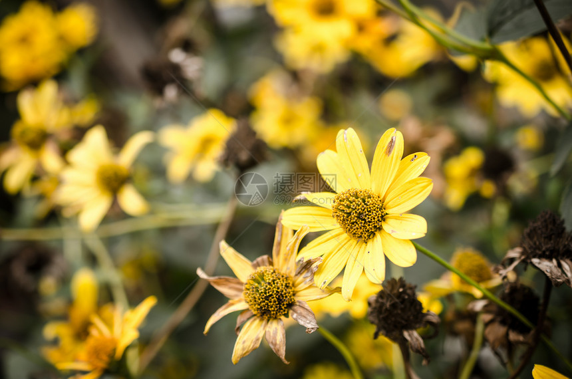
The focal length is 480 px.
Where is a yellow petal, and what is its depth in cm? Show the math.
Position in the image: (386, 161)
Edge pixels: (378, 193), (394, 128)
Apparent span = √((394 − 378)² + (193 − 128)²) = 67 px
True span ≈ 2.0 cm
Depth = focal length × true span ÷ apparent span = 480 × 2.0 ÷ 67 = 14.3 cm
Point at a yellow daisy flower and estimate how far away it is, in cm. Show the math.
Position in the image: (364, 209)
Edge pixels: (322, 286), (398, 132)
Apparent span = √((398 − 322)² + (286 − 132)²) = 172 px
True span ≈ 5.2 cm
Depth = focal length × true span ÷ apparent span = 480 × 5.2 ÷ 172 = 14.5 cm
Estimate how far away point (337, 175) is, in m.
0.154
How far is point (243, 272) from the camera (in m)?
0.160
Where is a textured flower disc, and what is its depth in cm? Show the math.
Position in the image: (269, 292)
Edge pixels: (255, 271), (283, 314)
Apparent span = √((283 − 255)² + (314 − 271)²) = 51 px
True span ≈ 1.6 cm
Depth = focal length × true span ÷ apparent span = 480 × 1.6 ÷ 51 = 15.1 cm
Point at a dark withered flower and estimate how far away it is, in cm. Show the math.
Position in the image: (401, 315)
Edge pixels: (381, 290), (429, 358)
Apparent span = √((429 − 381)² + (358 − 290)²) = 83 px
True span ≈ 2.6 cm
Depth = focal length × true span ÷ apparent span = 480 × 2.6 ÷ 83 = 15.0 cm
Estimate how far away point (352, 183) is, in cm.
15.2
